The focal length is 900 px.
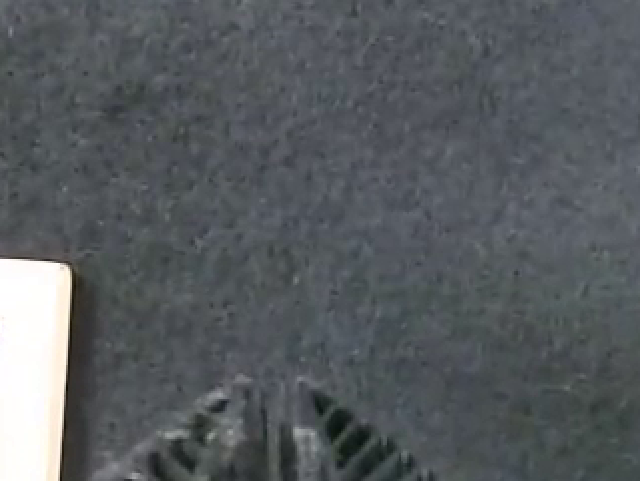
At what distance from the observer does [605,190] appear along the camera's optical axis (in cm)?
16.1

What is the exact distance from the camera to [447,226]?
16.1 centimetres

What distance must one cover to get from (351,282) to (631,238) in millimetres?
50

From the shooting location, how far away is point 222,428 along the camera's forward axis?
11.6 cm

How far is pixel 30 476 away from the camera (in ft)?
0.50

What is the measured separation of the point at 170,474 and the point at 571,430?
8.0 cm

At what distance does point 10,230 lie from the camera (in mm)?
163

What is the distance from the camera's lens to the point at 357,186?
162 millimetres

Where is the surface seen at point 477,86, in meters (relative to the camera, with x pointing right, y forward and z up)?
(0.028, 0.164, 0.027)

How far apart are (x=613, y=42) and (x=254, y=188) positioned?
0.07 metres

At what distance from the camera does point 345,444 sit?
0.374 feet

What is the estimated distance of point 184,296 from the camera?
6.34 inches

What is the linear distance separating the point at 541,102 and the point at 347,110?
35 millimetres

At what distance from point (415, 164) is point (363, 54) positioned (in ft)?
0.07

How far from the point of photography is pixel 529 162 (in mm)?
162

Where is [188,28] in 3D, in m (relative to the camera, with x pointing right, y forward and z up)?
(-0.024, 0.166, 0.038)

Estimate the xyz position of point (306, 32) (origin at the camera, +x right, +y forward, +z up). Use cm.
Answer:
(-0.2, 16.5, 3.7)
